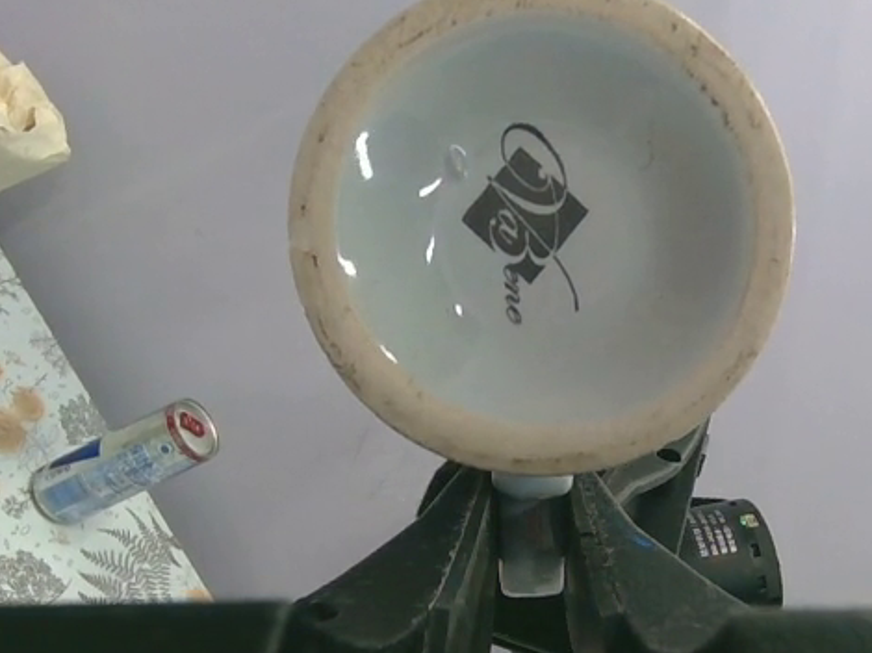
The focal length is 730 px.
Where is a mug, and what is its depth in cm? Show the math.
Pixel: (542, 188)
Opposite edges: (290, 222), (793, 222)
Span in the image = 793 - 290 = 503 px
Actual span ~ 6.8 cm
Depth = focal length * actual span / span in the image = 730 * 6.8 / 503 = 9.9 cm
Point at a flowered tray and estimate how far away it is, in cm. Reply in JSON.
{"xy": [26, 410], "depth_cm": 58.6}
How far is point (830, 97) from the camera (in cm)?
64.9
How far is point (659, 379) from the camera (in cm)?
10.2
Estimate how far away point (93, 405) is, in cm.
66.6
